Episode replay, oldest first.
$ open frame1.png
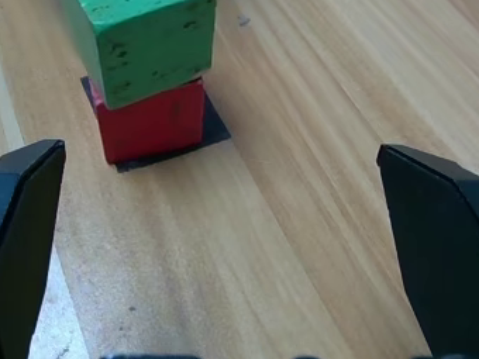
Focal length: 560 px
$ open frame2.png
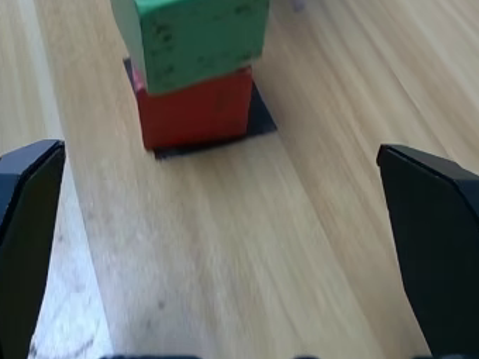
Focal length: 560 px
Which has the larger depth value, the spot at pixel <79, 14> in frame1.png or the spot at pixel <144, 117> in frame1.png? Looks like the spot at pixel <144, 117> in frame1.png.
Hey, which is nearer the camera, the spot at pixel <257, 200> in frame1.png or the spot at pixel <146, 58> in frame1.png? I'd say the spot at pixel <146, 58> in frame1.png.
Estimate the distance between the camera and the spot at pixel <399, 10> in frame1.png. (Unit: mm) 278 mm from the camera.
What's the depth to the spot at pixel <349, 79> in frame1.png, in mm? The depth is 253 mm.
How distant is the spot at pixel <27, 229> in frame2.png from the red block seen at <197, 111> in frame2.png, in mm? The distance is about 108 mm.
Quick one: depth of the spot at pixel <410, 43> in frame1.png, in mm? Roughly 267 mm from the viewpoint.
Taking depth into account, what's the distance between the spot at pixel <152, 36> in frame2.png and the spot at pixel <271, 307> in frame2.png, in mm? I get 95 mm.
